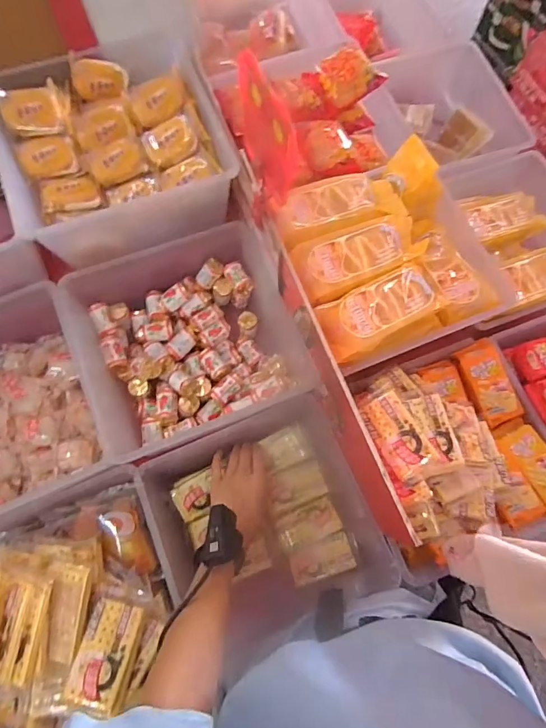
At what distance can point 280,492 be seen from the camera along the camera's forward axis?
698mm

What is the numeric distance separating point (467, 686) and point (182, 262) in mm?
644

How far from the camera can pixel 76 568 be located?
0.507 metres

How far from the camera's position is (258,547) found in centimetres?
68.1

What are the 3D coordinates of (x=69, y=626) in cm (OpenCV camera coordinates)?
(-23.4, 30.1, 48.3)

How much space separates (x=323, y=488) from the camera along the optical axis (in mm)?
692

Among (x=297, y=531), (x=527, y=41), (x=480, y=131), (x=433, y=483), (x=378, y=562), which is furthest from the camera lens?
(x=527, y=41)

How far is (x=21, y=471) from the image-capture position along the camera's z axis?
61.3 cm

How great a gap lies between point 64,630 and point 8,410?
0.306 m

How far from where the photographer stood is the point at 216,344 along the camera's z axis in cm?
68.0

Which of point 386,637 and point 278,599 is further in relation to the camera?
point 278,599

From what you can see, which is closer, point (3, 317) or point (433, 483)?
point (433, 483)

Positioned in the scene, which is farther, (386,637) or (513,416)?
(513,416)

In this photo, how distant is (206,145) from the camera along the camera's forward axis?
60.0 cm

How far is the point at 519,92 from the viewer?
1502 mm

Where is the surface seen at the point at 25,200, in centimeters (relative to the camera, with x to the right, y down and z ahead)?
(-32.2, -21.3, 54.7)

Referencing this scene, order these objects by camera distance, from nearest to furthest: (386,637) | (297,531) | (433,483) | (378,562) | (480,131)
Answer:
(386,637), (433,483), (378,562), (297,531), (480,131)

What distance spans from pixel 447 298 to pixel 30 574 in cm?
64.4

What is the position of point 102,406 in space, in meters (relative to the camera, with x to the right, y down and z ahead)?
(-0.232, 0.058, 0.573)

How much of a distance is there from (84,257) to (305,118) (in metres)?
0.429

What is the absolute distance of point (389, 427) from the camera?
1.776ft

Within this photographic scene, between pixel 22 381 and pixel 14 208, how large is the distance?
24.8 centimetres

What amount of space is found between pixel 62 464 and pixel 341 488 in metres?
0.413
